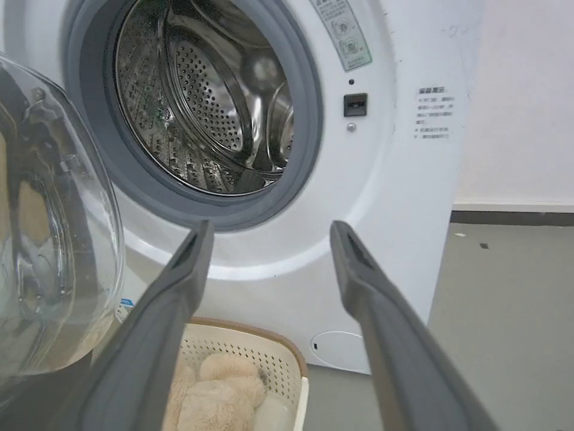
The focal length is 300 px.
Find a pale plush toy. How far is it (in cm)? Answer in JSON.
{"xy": [221, 400], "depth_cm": 41.9}
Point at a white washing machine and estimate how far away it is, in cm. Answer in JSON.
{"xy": [274, 108], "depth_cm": 68.6}
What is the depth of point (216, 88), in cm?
70.9
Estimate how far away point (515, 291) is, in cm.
63.1
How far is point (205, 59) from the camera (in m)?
0.683
